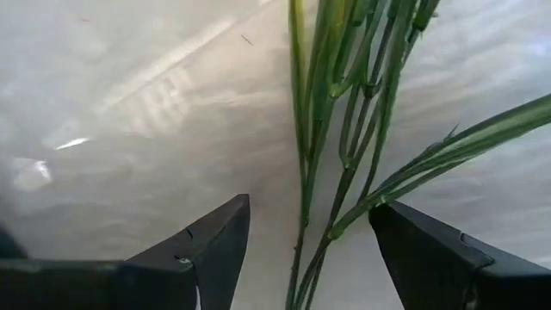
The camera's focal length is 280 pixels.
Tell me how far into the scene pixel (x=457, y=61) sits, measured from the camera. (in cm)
8.4 cm
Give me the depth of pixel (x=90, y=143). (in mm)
109 mm
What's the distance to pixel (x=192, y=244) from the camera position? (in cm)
6.8 cm
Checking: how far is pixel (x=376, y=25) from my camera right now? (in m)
0.085 m
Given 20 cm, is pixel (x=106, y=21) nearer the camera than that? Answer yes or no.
yes
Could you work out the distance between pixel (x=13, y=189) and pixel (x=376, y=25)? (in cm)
16.2 cm
